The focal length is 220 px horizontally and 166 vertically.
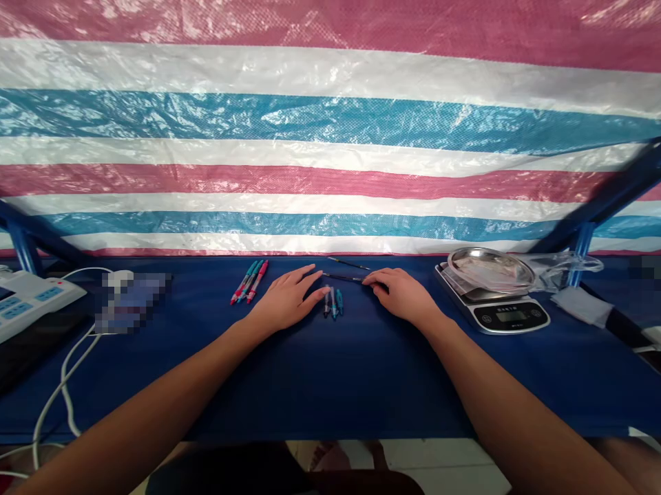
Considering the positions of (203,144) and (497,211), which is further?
(497,211)

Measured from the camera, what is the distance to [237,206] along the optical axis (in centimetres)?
47.9

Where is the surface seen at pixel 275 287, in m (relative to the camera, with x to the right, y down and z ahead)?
(-0.102, 0.100, 0.406)

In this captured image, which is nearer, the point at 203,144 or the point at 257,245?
the point at 203,144

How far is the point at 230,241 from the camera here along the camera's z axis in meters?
0.54

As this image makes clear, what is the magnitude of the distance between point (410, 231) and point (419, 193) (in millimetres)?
130

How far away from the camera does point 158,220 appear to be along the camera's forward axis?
505 mm

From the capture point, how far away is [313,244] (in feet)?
1.76

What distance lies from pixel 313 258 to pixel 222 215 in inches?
9.79

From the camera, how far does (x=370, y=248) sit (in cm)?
53.7

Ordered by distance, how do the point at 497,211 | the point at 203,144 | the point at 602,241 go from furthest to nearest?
the point at 602,241, the point at 497,211, the point at 203,144

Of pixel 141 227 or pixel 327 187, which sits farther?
pixel 141 227

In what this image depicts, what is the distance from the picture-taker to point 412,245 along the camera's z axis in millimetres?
524

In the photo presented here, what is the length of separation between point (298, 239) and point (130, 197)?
0.36m

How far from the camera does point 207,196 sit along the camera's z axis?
1.529ft

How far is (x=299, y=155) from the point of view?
389 mm

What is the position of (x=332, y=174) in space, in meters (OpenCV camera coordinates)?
(0.004, -0.181, 0.404)

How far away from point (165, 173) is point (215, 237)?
7.71 inches

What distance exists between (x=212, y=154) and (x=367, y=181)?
288 millimetres

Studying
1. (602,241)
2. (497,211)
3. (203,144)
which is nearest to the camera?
(203,144)

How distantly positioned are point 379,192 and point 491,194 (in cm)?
22.0

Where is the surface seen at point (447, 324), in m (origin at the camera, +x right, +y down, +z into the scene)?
(0.174, 0.153, 0.315)

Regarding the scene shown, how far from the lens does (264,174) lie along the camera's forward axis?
0.43m
